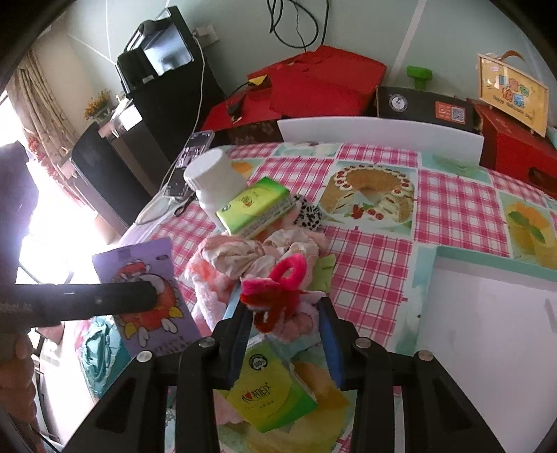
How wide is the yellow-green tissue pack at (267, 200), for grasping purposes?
Approximately 2.4 inches.

